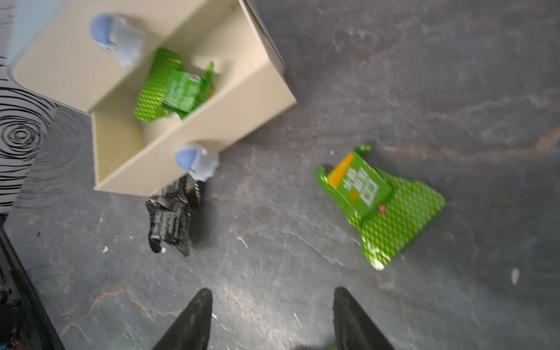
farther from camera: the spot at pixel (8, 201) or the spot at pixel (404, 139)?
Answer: spot at pixel (8, 201)
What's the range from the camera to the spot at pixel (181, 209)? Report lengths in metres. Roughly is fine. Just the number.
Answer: 0.26
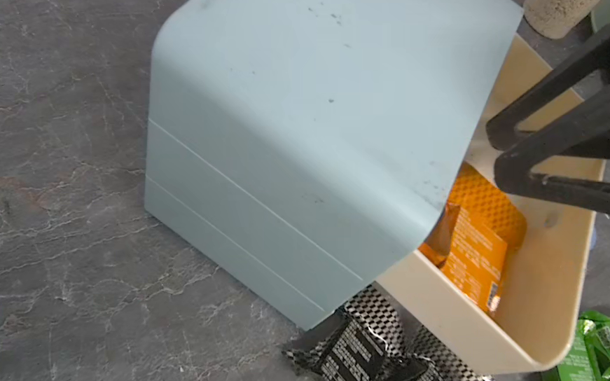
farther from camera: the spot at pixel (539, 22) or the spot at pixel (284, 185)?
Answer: spot at pixel (539, 22)
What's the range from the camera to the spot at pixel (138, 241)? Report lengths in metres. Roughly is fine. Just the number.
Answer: 0.31
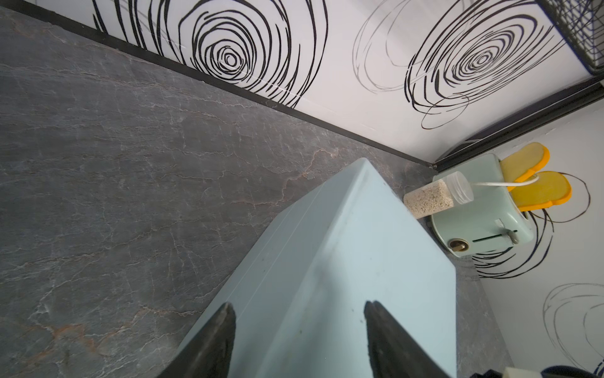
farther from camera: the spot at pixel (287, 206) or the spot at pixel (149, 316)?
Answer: spot at pixel (287, 206)
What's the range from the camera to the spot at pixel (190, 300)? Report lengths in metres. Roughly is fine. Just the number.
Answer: 0.21
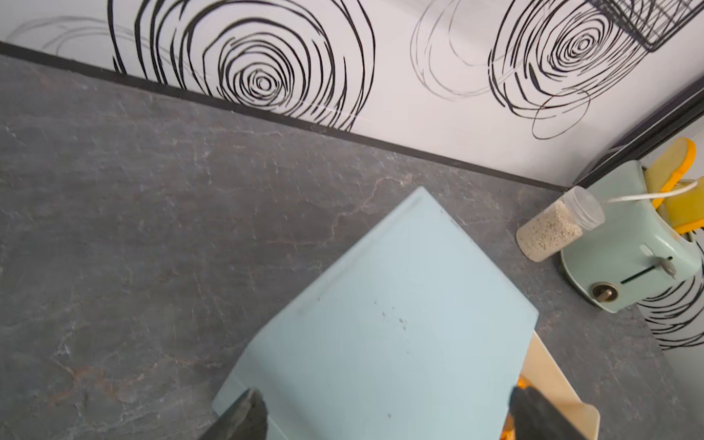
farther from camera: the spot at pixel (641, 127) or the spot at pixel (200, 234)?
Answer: spot at pixel (641, 127)
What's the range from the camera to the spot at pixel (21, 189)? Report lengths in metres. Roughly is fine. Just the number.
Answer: 0.32
